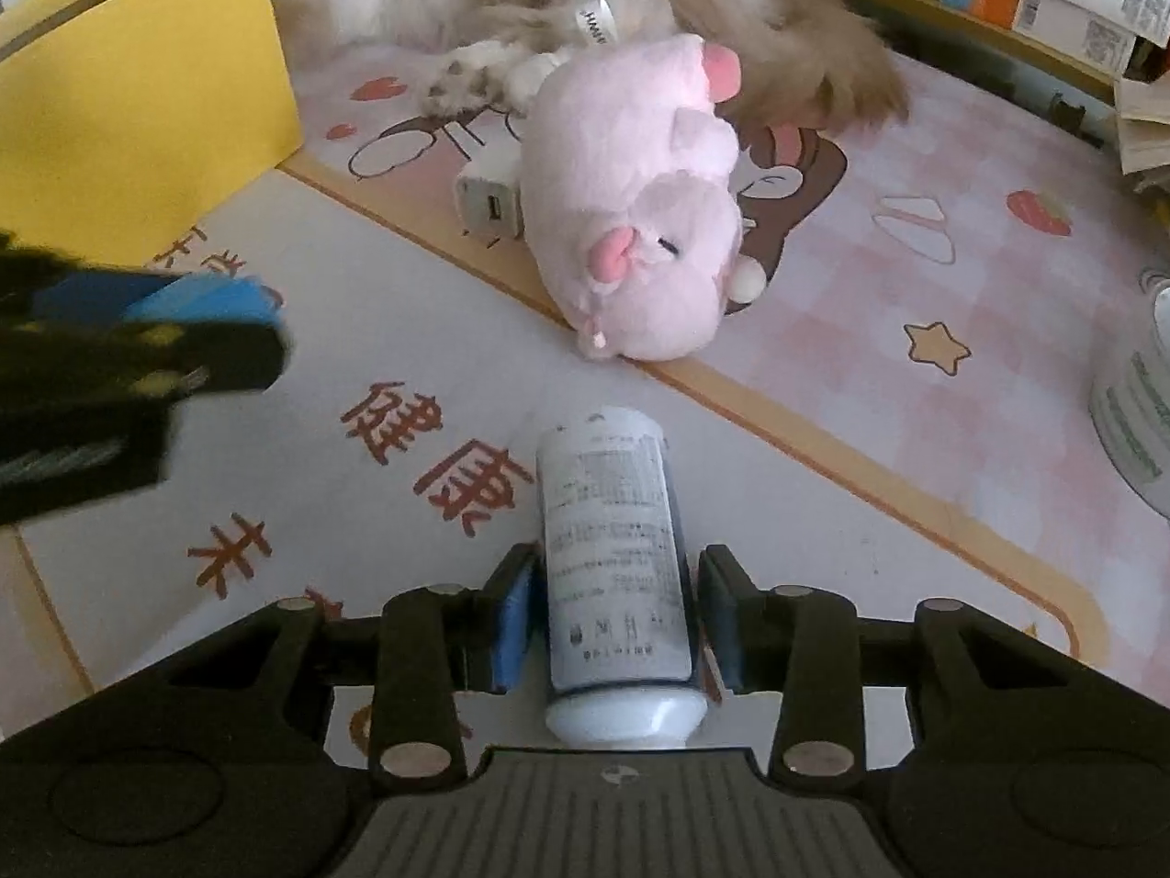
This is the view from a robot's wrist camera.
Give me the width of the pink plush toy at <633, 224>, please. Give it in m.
0.06m
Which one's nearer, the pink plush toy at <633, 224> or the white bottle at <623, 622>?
The white bottle
